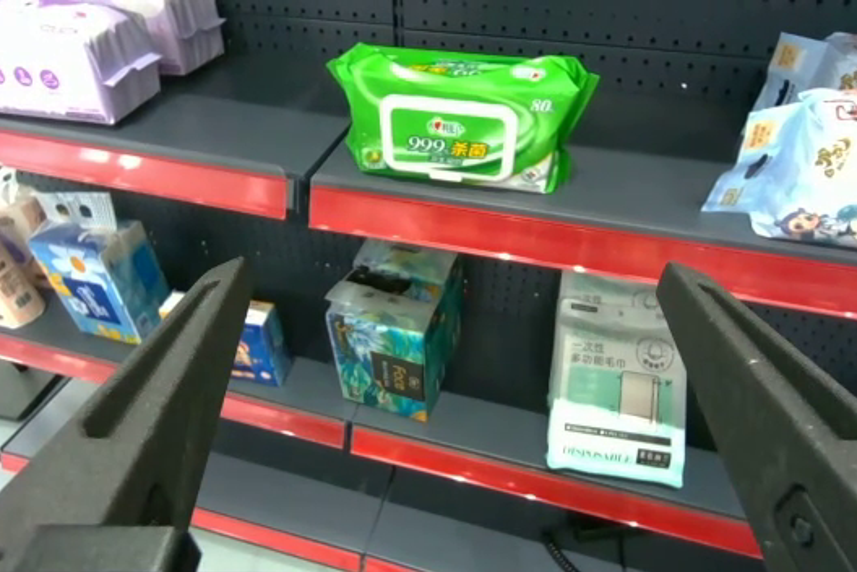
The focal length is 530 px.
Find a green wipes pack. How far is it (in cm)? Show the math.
Location: (463, 116)
Edges: (351, 112), (573, 126)
Apparent size = √((573 - 351)² + (126 - 112)²) = 222 px
Actual size ≈ 18.6 cm
Distance = focal length · actual size / apparent size = 530 · 18.6 / 222 = 44.4 cm
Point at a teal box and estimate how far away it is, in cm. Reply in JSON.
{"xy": [99, 265], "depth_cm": 72.4}
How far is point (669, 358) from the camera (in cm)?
71.2
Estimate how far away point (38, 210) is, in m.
0.844
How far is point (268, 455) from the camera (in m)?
1.061
